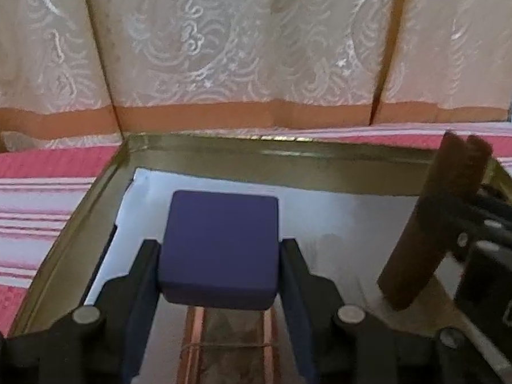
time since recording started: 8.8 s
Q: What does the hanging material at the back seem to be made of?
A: Patterned, shiny fabric
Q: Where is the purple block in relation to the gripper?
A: The purple block is between the two dark gripper fingers.
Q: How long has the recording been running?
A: 8.8 seconds
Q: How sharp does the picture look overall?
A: Slightly soft and grainy
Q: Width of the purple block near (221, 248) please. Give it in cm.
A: ~3.8 cm
